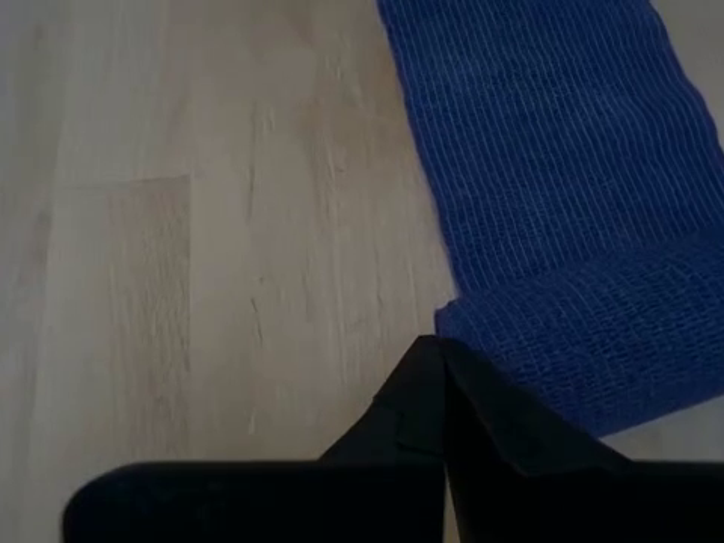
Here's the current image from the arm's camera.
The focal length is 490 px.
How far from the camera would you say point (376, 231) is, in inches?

5.8 in

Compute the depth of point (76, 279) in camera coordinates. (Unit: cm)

14.5 cm

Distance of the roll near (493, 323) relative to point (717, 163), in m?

0.098 m

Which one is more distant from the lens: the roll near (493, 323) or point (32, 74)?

point (32, 74)

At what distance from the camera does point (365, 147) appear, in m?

0.155 m

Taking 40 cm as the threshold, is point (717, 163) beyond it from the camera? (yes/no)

no

